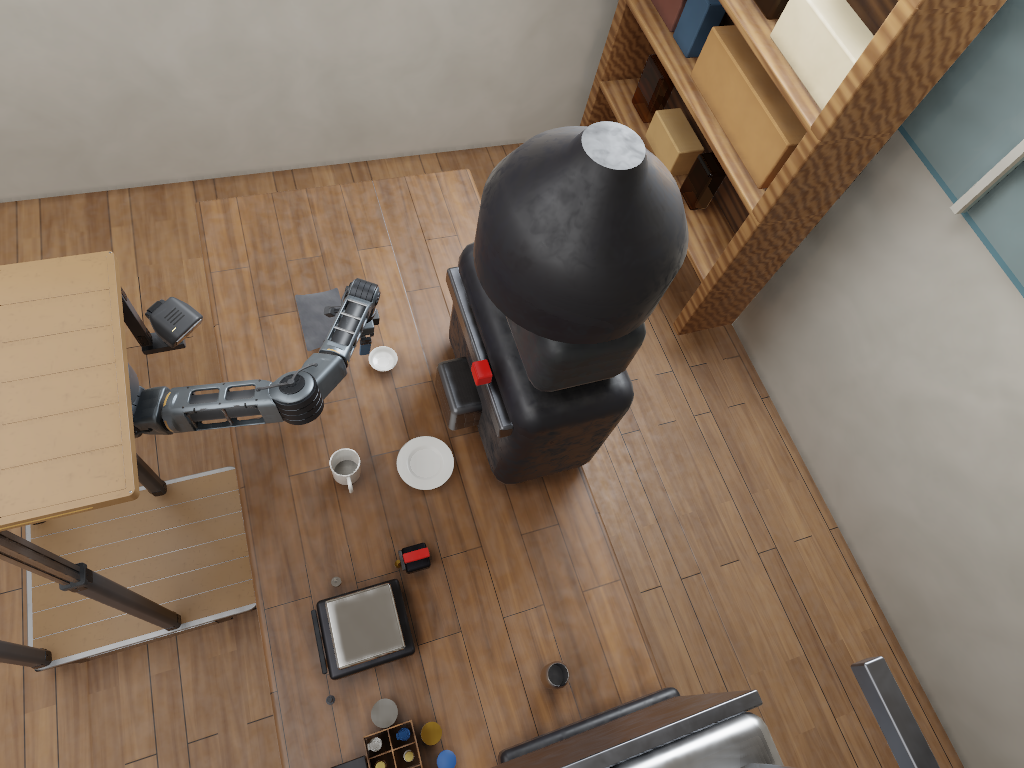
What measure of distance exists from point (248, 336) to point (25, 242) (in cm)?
186.1

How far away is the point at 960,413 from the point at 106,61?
11.917 feet

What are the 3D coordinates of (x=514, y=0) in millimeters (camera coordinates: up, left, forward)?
(1794, -12, 3078)

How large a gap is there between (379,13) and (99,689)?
2.935 metres

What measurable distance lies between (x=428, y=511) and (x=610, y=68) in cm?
253.8

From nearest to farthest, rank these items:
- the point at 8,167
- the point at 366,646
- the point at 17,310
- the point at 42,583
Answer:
the point at 17,310 < the point at 366,646 < the point at 42,583 < the point at 8,167

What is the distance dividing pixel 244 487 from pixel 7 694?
135.3 centimetres

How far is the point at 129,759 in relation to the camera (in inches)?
89.34

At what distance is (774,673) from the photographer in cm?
274.5

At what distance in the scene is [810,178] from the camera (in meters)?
2.307

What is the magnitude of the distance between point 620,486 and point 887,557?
1.174 metres

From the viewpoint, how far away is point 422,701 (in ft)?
5.533

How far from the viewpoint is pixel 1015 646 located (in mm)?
2364

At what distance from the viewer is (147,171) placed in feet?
10.758

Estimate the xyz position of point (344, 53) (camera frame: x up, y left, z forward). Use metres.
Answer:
(1.530, 0.775, 3.047)

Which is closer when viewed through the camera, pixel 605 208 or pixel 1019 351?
pixel 605 208

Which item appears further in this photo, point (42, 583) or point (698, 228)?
point (698, 228)

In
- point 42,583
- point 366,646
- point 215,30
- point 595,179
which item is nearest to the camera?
point 595,179

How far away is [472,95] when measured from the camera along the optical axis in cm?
349.1

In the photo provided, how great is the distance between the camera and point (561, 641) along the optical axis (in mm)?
1807

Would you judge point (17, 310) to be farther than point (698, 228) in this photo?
No

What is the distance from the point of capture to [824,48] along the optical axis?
212.0cm

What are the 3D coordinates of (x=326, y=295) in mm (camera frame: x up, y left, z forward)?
(292, 612, 2173)
